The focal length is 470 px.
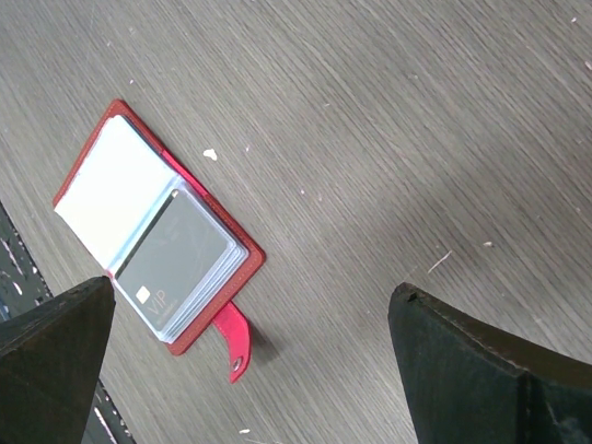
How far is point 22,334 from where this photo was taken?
9.4cm

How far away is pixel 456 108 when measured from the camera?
9.72 inches

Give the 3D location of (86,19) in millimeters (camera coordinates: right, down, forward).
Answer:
(-152, -148, 335)

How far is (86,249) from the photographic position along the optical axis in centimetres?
35.3

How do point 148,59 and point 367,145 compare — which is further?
point 148,59

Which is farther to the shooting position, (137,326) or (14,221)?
(14,221)

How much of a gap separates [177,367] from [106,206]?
126mm

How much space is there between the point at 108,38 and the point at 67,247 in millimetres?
162

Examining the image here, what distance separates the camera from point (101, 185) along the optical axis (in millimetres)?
330

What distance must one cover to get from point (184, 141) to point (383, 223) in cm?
14.1

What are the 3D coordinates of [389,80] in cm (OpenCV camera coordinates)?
(4.9, -7.5, 25.8)

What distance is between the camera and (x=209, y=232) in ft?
0.964

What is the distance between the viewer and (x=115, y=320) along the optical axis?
34.7 centimetres

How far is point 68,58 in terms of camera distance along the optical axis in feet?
1.131

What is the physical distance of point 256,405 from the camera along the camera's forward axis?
0.305 meters

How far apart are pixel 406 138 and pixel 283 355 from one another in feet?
0.488

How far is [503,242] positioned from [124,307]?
257 millimetres

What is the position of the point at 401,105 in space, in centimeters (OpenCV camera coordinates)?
(5.5, -6.1, 25.7)

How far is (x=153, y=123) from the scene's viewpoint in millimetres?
319

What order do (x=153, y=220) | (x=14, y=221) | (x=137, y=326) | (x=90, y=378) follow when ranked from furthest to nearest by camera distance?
1. (x=14, y=221)
2. (x=137, y=326)
3. (x=153, y=220)
4. (x=90, y=378)

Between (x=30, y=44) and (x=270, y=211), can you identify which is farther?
(x=30, y=44)

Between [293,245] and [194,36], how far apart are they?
14.8 cm

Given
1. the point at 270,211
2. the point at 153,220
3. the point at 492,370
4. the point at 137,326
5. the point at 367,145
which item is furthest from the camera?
the point at 137,326
